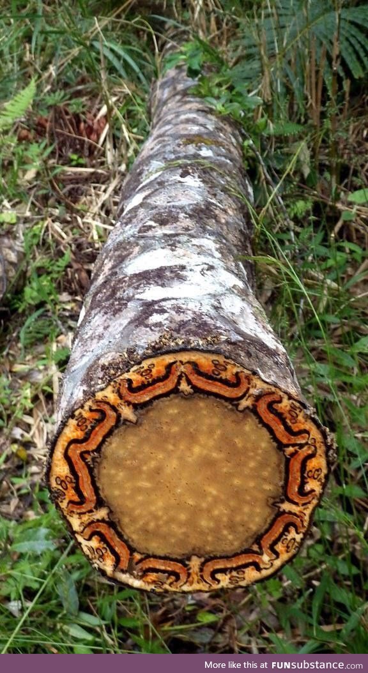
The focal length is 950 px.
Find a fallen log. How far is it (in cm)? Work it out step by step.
Position in the image: (185, 377)
Endpoints: (177, 66), (189, 587)
Span in pixels = sqrt((189 - 177)**2 + (587 - 66)**2) = 521 px
Actual span ~ 48.0 cm
Depth = focal length * actual span / span in pixels = 950 * 48.0 / 521 = 87.5 cm
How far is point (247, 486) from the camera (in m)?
0.873
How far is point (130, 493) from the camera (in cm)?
87.0
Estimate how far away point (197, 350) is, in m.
0.809
